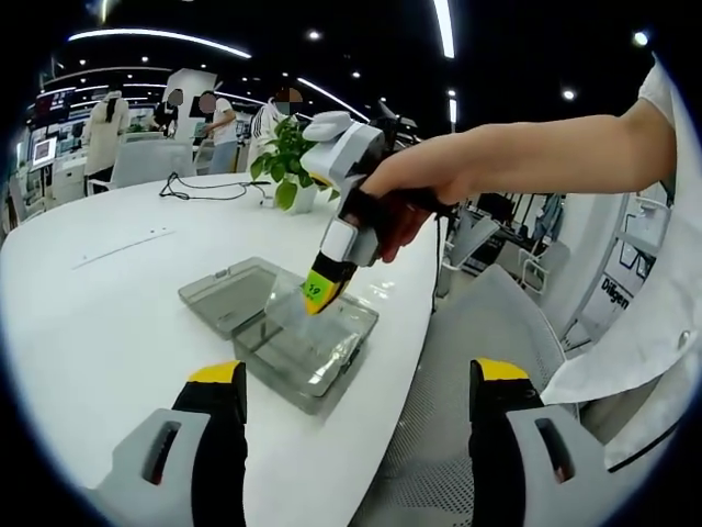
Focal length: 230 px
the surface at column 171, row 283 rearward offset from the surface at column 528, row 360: 10.0 cm.
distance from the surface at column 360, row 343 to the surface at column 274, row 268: 19.1 cm.
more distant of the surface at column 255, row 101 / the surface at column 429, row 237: The surface at column 255, row 101.
